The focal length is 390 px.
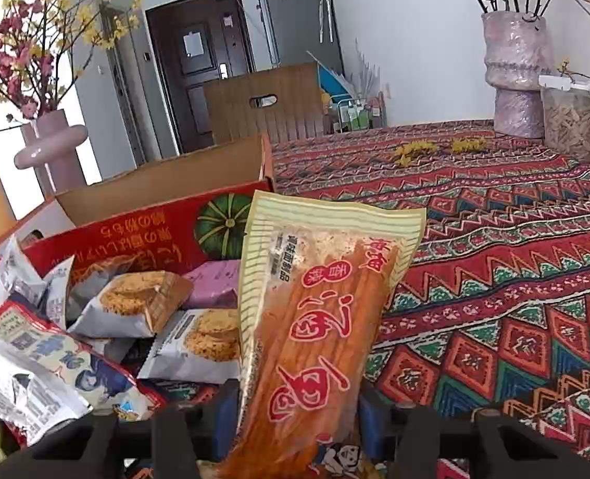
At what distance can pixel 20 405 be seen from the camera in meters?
0.15

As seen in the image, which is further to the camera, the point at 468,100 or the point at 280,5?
the point at 280,5

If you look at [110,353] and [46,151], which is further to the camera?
[46,151]

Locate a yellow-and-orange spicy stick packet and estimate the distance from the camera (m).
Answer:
(316, 327), 0.136 m

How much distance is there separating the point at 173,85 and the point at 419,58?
3.81m

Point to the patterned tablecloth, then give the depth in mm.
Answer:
[556,286], 221 mm

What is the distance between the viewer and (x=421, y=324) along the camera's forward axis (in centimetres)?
21.6

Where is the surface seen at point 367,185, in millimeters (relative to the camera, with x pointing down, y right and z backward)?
(-65, 85, -451)

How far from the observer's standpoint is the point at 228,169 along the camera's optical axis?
50.6cm

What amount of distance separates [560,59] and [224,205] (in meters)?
0.69

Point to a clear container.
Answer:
[574, 116]

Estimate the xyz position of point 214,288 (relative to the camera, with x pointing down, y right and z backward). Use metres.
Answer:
(0.032, -0.053, -0.250)

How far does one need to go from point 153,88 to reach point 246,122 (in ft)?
10.72

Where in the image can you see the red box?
(139, 239)

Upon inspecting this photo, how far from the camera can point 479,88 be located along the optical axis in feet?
3.26

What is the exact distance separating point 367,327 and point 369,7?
217.4 cm

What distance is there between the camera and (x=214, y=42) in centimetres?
426.3

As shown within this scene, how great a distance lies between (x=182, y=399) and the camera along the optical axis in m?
0.19

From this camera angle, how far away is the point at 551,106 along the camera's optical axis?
483 mm

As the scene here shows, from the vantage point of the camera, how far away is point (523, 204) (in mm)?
344

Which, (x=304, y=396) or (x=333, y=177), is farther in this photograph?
(x=333, y=177)
